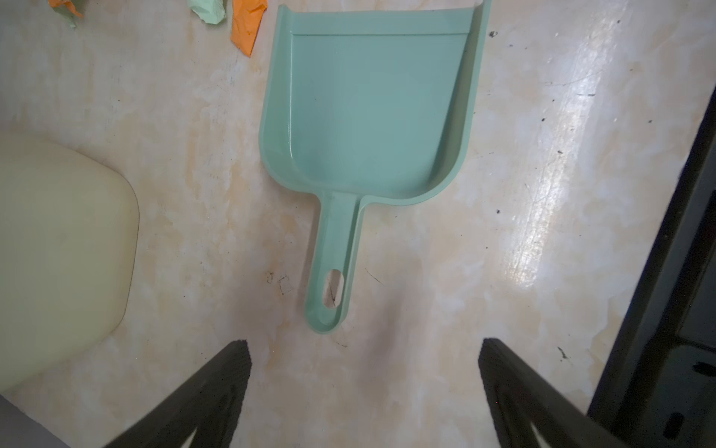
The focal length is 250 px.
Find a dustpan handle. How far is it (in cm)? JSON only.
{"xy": [341, 209], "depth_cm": 16.5}
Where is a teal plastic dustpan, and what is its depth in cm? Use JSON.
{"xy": [369, 103], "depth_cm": 18.4}
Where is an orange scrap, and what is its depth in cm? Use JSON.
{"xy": [244, 24], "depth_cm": 19.9}
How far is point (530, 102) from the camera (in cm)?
15.8
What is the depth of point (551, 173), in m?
0.16
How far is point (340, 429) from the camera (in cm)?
20.9
